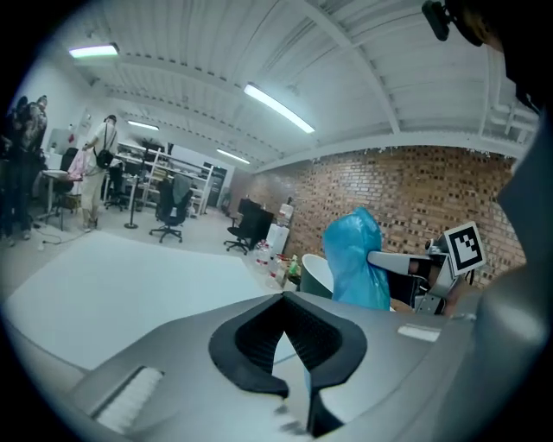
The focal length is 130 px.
[INFO] which farther the surface at x=219, y=148 or the surface at x=270, y=111: surface at x=219, y=148
[INFO] nearest to cam (the surface at x=352, y=155|the surface at x=281, y=203): surface at x=352, y=155
[INFO] measured depth of the surface at x=385, y=183 (feet): 4.3
[INFO] Euclidean distance the surface at x=385, y=183 to the surface at x=219, y=148 (feet): 14.3
[INFO] true distance the surface at x=281, y=203 to the surface at x=270, y=111 (feet): 6.4
[INFO] point-to-point distance the surface at x=352, y=155–the surface at x=197, y=228 (feet): 12.6
[INFO] depth reading for the surface at x=197, y=228 (feet): 10.4
[INFO] range to the surface at x=232, y=109 (feet): 6.8
